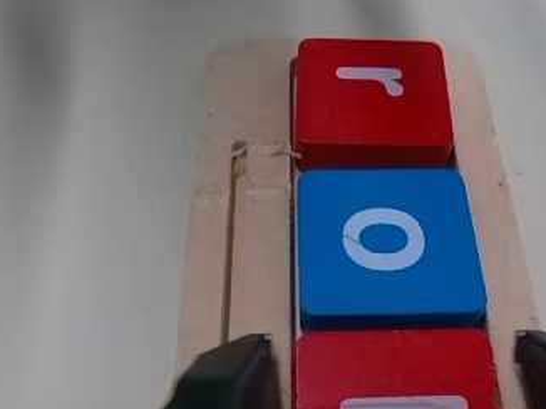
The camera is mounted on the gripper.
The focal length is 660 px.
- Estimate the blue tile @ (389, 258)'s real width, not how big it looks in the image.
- 0.03 m
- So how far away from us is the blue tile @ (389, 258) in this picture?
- 0.11 m
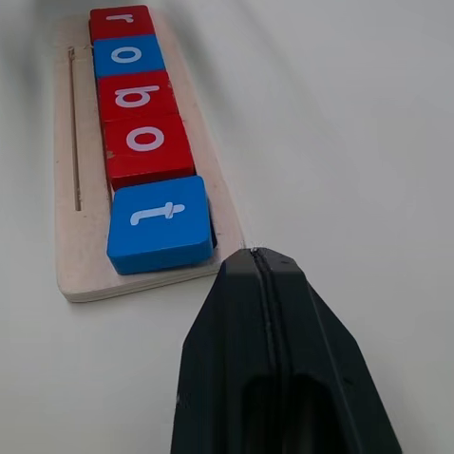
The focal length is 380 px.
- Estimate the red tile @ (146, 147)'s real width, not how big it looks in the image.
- 0.03 m
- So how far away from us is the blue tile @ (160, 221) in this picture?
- 0.12 m
